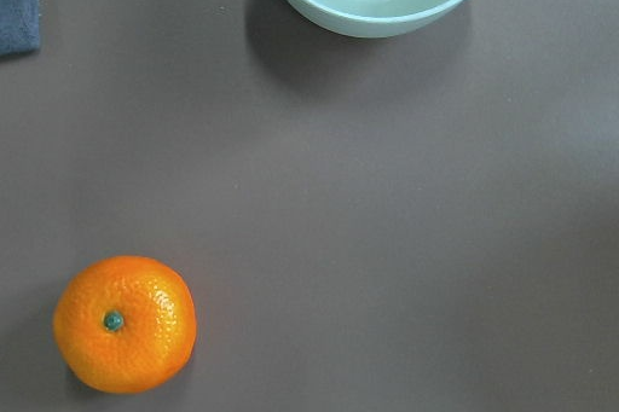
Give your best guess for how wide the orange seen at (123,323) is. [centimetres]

7.0 centimetres

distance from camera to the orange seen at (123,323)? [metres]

0.271 metres

